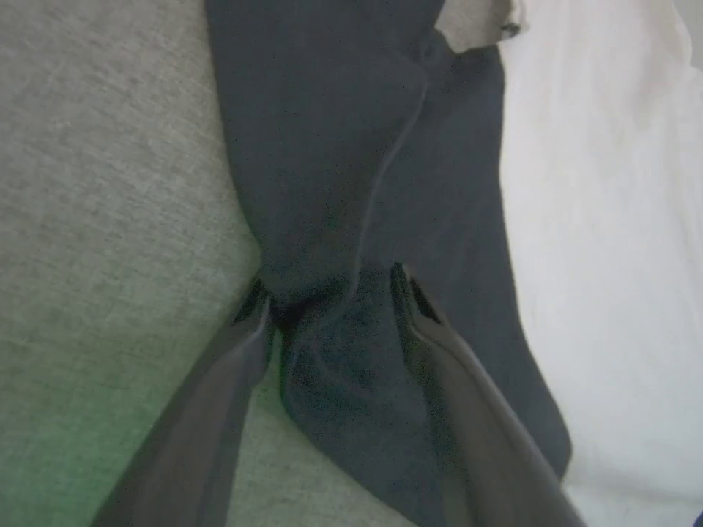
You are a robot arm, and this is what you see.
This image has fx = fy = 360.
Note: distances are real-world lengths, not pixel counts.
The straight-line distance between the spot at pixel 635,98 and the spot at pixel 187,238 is 25.5 cm.
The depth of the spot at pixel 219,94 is 9.9 cm.
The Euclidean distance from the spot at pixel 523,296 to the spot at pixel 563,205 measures 5.1 cm.
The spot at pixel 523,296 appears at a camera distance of 15.7 cm.
